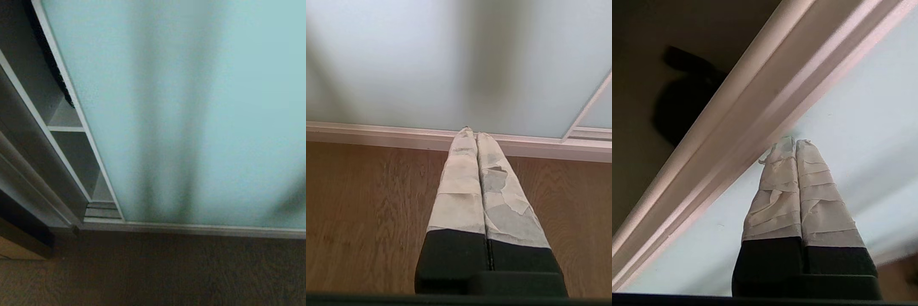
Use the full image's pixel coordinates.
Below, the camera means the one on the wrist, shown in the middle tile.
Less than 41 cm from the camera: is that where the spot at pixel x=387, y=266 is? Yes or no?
no
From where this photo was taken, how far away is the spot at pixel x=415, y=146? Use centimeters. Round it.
79
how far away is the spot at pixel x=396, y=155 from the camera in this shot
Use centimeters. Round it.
78
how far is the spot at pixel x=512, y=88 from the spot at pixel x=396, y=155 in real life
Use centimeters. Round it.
39
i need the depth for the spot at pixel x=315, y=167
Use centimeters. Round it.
75
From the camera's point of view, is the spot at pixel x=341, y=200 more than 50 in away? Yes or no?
no
